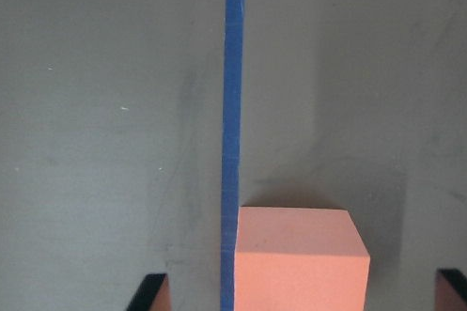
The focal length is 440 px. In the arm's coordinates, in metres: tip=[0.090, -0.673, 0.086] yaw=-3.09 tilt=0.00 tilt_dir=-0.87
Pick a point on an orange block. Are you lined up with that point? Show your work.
Orange block: at (301, 269)
Spot straight below the gripper: (293, 236)
Gap right in the image ≈ 0.002 m
Gap up in the image ≈ -0.011 m
Image right, in the arm's axes = (cos(yaw), sin(yaw)) = (cos(-3.09), sin(-3.09)) = (-0.999, -0.052)
Image up, in the arm's axes = (-sin(yaw), cos(yaw)) = (0.052, -0.999)
Move = gap right × image right + gap up × image up = 0.002 × (-0.999, -0.052) + (-0.011) × (0.052, -0.999) = (-0.003, 0.011) m
Goal = tip + move = (0.090, -0.673) + (-0.003, 0.011) = (0.087, -0.662) m
Length of the move = √((-0.003)² + 0.011²) = 0.011 m
Lined up (within 0.02 m)? 0.011 < 0.02, so yes
